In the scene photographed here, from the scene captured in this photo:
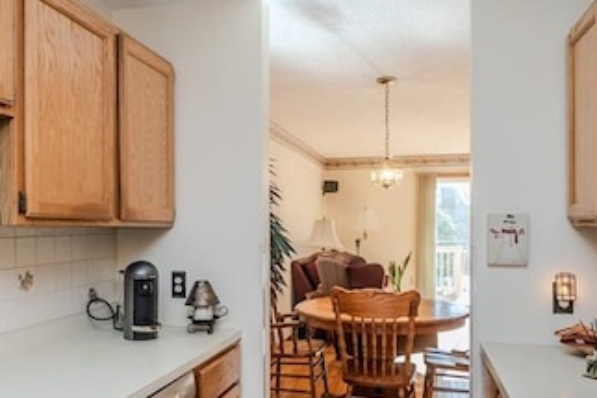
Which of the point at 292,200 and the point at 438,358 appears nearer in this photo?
the point at 438,358

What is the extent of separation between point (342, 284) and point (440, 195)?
2.67 m

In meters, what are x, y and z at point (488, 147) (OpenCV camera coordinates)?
(0.74, -0.20, 2.35)

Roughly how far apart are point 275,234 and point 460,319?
1504 mm

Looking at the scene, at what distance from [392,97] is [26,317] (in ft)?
11.1

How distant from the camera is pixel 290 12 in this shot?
281 centimetres

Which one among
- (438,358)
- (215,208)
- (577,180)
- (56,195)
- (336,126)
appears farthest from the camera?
(336,126)

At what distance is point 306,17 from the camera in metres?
2.90

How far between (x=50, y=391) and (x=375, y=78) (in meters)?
3.18

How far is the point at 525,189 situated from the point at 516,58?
0.51m

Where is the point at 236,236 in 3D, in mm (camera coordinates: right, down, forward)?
(-278, 168, 2510)

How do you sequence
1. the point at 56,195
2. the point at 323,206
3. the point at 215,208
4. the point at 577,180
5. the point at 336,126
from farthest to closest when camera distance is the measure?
the point at 323,206 → the point at 336,126 → the point at 215,208 → the point at 577,180 → the point at 56,195

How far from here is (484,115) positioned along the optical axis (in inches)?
92.6

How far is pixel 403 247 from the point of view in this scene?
809cm

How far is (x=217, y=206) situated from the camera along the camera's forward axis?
2.54 metres

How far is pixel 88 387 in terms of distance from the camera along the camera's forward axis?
5.10 feet

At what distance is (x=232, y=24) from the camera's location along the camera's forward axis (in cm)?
259

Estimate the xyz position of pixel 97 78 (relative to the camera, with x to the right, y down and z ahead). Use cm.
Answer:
(-72, -42, 203)

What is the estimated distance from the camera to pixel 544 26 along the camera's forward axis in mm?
2333

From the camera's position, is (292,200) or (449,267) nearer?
(292,200)

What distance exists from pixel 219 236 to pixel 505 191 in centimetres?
119

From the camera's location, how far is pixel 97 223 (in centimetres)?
201

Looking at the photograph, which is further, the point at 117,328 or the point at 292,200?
the point at 292,200
